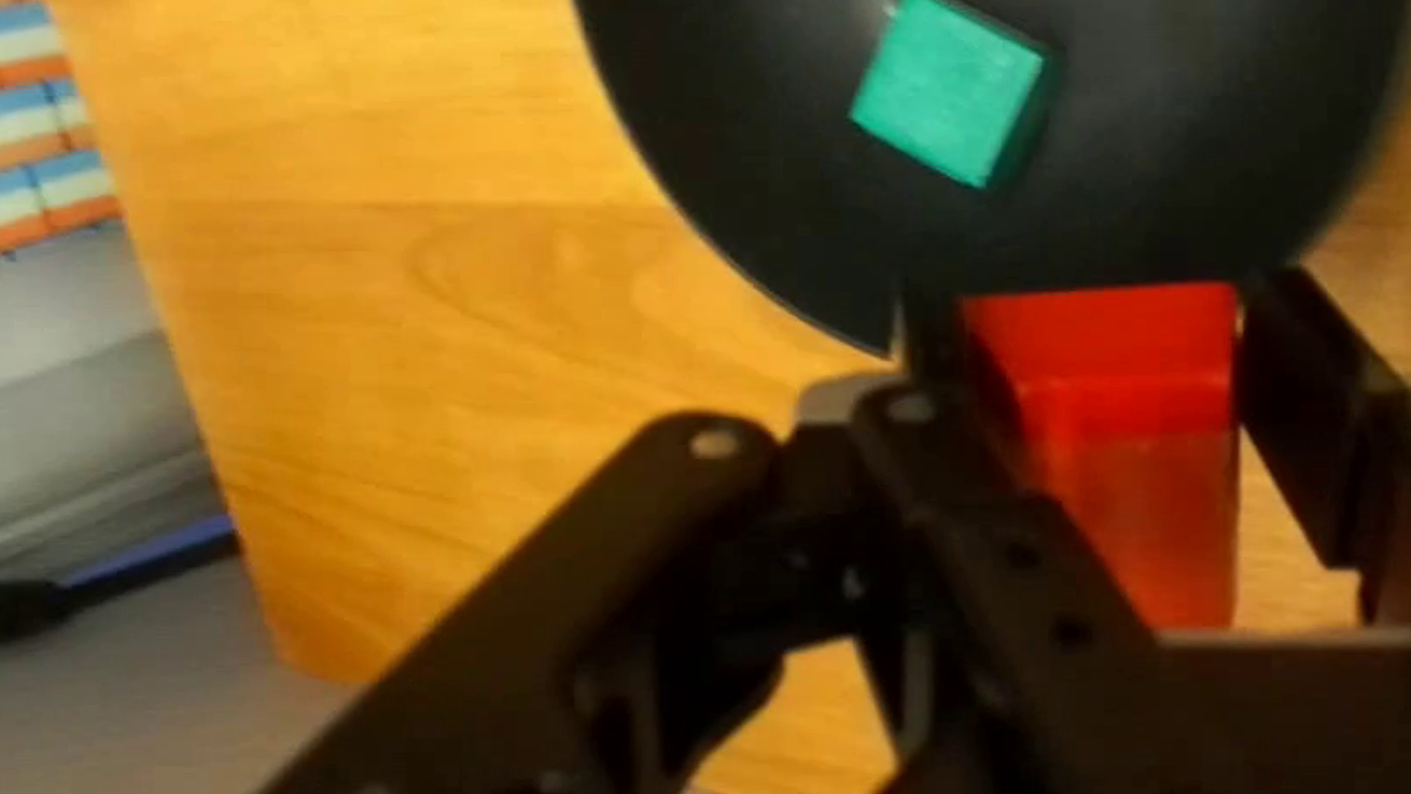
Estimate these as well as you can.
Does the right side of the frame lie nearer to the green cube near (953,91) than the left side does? yes
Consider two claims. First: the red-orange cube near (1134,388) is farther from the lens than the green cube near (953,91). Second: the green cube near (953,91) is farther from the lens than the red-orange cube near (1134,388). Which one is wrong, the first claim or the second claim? the first claim
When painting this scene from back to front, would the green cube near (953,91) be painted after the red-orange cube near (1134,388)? no
